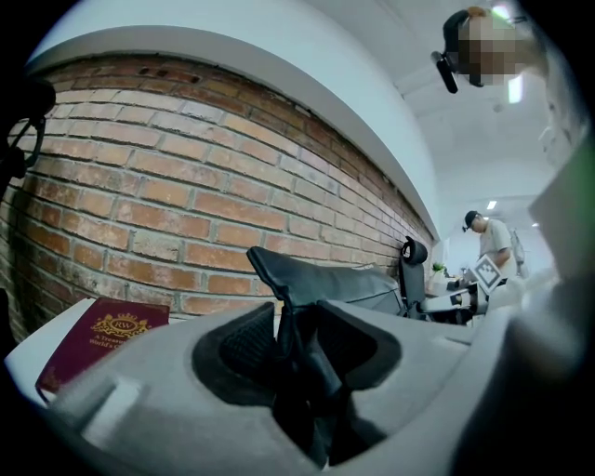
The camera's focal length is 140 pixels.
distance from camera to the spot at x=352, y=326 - 7 cm
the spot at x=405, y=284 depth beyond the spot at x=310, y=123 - 20 cm
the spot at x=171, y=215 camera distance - 24 cm
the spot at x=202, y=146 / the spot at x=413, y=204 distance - 128 cm
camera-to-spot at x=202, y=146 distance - 26 cm
